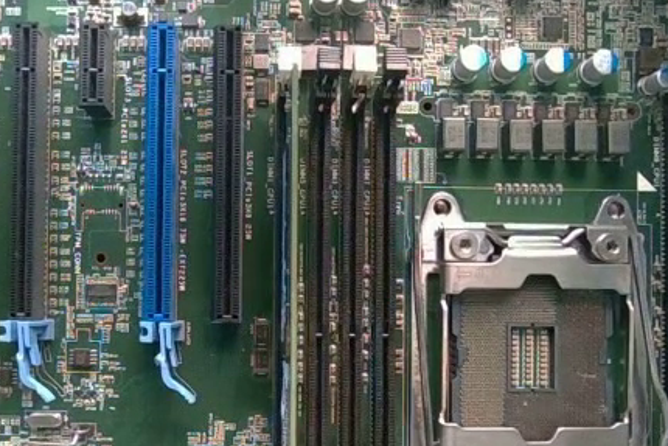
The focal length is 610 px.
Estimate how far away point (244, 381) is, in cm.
19.4
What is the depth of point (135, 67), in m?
0.195
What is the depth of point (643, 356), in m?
0.193
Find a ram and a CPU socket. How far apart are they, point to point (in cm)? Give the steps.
Ram: at (285, 319), depth ~ 19.0 cm
CPU socket: at (533, 339), depth ~ 19.3 cm
Difference across the image ~ 7.9 cm
Depth difference = 19.3 - 19.0 = 0.3 cm
Total distance = sqrt(difference across the image**2 + depth difference**2) = sqrt(7.9**2 + 0.3**2) = 7.9 cm
